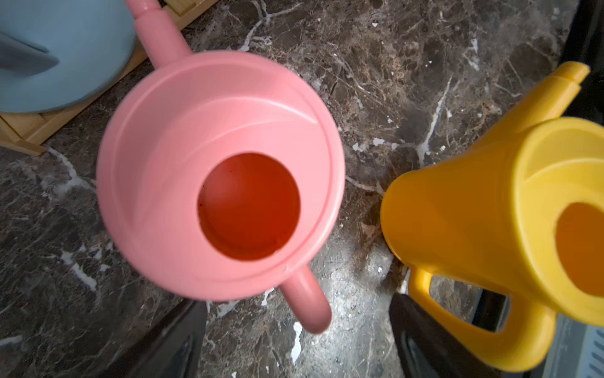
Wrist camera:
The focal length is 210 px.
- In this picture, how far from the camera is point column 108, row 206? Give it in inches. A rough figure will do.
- 3 in
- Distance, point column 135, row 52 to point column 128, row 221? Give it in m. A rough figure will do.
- 0.18 m
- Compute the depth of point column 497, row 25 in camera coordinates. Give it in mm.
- 281 mm
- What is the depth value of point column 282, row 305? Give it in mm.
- 187 mm
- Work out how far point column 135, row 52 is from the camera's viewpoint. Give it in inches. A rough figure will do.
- 7 in
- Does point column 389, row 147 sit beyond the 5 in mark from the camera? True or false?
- True
